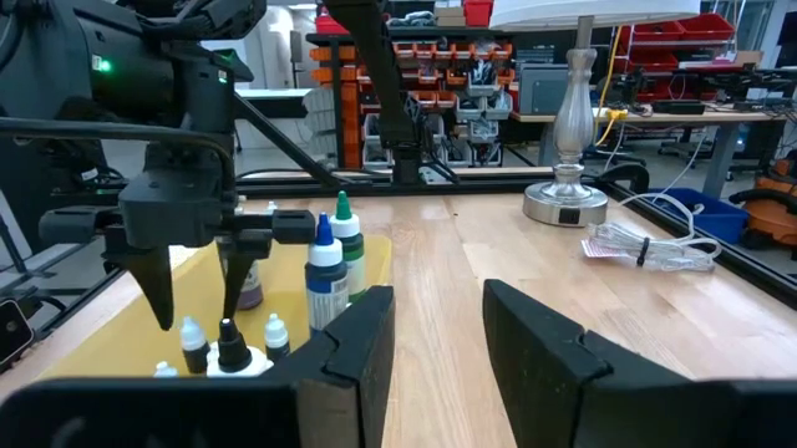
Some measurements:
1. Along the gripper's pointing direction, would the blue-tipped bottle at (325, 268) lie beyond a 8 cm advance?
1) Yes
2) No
1
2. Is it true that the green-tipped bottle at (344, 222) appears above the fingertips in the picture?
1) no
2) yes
2
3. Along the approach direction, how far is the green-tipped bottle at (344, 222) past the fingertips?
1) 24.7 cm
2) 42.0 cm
1
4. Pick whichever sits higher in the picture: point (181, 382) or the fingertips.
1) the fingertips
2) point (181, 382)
1
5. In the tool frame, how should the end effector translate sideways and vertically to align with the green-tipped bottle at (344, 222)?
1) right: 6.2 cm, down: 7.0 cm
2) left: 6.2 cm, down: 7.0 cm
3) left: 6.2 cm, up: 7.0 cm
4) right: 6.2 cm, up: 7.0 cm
2
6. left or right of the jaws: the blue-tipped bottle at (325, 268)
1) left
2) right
1
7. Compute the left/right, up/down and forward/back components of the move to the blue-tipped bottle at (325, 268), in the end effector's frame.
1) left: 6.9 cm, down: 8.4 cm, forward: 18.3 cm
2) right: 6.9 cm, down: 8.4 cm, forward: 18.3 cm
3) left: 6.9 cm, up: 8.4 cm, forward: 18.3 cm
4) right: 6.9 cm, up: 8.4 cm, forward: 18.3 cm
1
